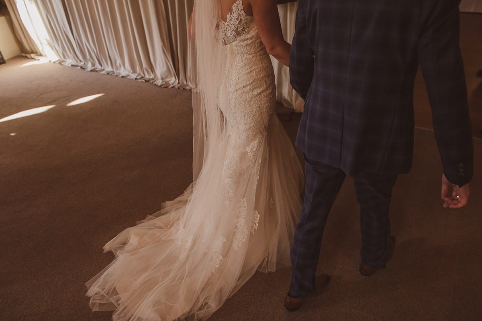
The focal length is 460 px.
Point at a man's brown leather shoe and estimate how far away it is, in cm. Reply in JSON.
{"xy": [315, 292], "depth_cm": 212.9}
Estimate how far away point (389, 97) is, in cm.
150.5
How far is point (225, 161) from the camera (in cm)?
223.0
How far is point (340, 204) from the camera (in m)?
2.675
